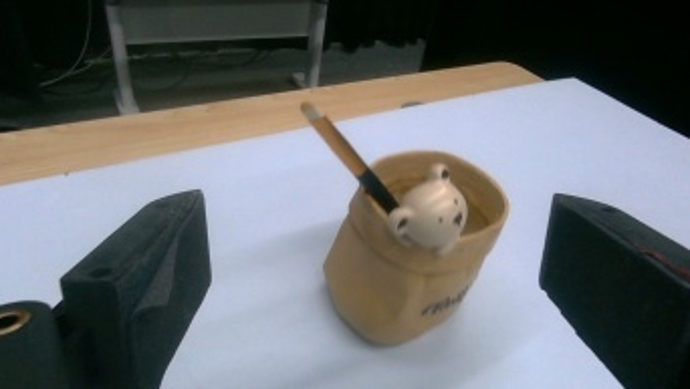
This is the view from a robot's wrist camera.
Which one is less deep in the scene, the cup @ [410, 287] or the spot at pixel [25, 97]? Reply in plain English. Between the cup @ [410, 287] and the spot at pixel [25, 97], the one that comes first in depth is the cup @ [410, 287].
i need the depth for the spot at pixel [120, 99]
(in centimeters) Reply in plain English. Relative to the camera, the spot at pixel [120, 99] sits at a depth of 158cm.
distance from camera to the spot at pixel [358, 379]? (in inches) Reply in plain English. In camera coordinates, the spot at pixel [358, 379] has a depth of 9in.
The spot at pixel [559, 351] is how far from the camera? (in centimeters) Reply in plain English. The z-distance from the camera to the spot at pixel [559, 351] is 25cm.
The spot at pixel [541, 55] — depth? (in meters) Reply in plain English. The distance between the lens and the spot at pixel [541, 55] is 1.40m.
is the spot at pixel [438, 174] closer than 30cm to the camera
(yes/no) yes
